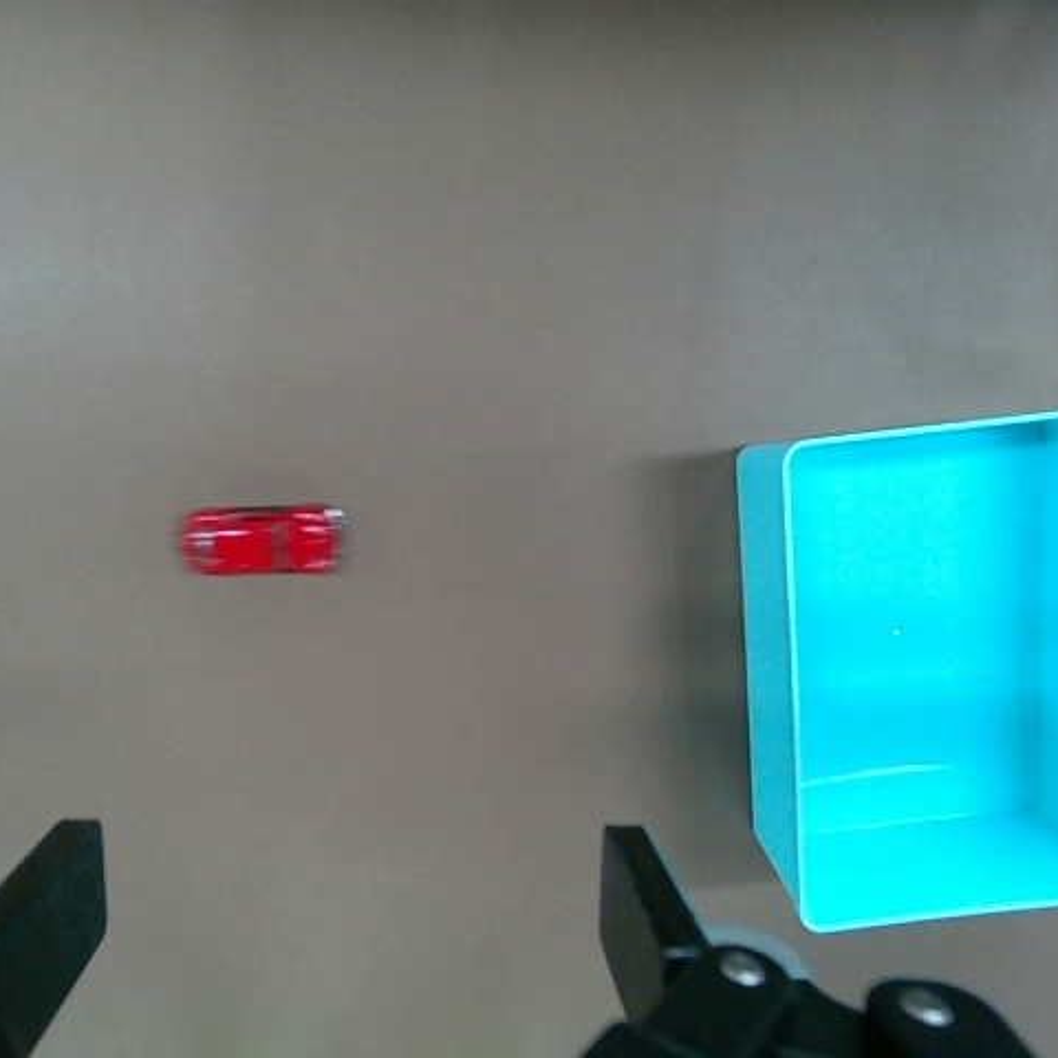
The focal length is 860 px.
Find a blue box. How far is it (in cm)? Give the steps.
Pixel: (929, 567)
Edges: (926, 427), (948, 916)
Apparent size = √((948 − 926)² + (916 − 427)²) = 489 px
Real size ≈ 32.9 cm
Depth = focal length × real size ÷ apparent size = 860 × 32.9 ÷ 489 = 57.9 cm
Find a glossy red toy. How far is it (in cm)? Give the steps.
Pixel: (223, 541)
Edges: (179, 542), (342, 538)
Apparent size = √((342 − 179)² + (542 − 538)²) = 163 px
Real size ≈ 11.4 cm
Depth = focal length × real size ÷ apparent size = 860 × 11.4 ÷ 163 = 60.1 cm
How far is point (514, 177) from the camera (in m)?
0.57
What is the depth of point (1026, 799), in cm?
64.5
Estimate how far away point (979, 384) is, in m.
0.60
